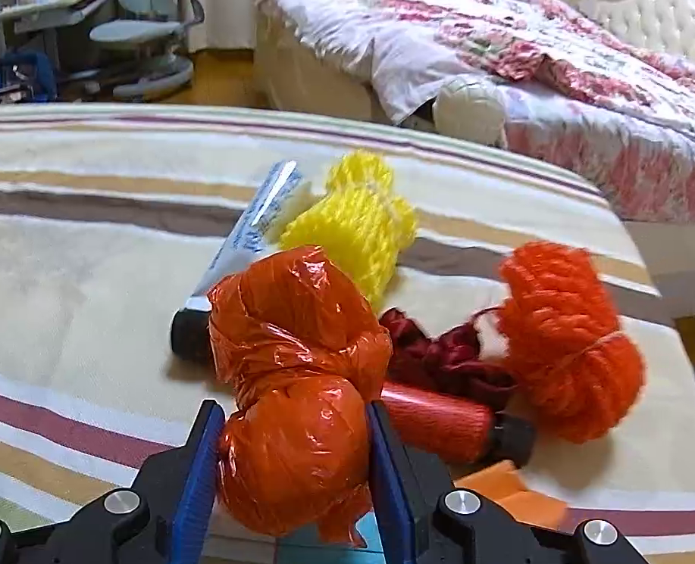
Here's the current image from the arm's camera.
distance from camera to the surface at column 198, row 75? In cm, please. Round it. Digits only.
230
distance from camera to the surface at column 358, row 134? In cm, please. Round it. Digits only.
37
distance from camera to the surface at column 565, row 542? In cm, please. Round it. Digits only.
7
distance from camera to the surface at column 640, row 447? In cm, please. Round it. Digits only.
18
distance from camera to the surface at column 124, row 274? In cm, please. Round it. Digits only.
21
